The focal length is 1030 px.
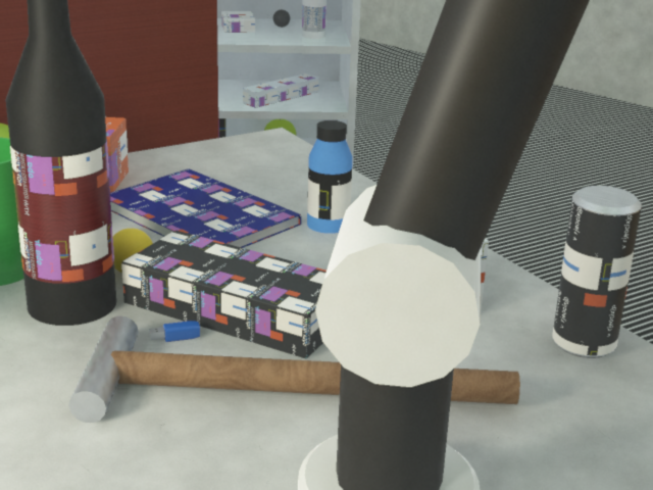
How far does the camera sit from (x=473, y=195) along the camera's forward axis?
1.718ft

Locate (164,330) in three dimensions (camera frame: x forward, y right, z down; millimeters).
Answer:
(842, -132, 70)

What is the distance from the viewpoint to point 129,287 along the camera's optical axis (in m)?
0.892

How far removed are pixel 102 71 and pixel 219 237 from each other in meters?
0.509

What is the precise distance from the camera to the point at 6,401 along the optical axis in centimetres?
76.0

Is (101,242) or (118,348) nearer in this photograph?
(118,348)

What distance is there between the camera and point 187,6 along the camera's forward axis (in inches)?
56.74

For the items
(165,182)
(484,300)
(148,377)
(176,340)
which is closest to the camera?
(148,377)

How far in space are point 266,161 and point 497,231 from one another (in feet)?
5.626

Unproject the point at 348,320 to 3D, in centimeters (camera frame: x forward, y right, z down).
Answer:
(54.4, 1.2, 4.0)

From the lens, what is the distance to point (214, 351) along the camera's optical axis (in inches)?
32.82

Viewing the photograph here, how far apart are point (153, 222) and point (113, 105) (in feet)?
1.497

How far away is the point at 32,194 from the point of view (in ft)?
2.678

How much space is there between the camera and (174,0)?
4.685ft

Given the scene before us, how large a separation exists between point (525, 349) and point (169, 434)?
30.6cm

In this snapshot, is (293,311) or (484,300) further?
(484,300)

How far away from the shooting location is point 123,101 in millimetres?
1445
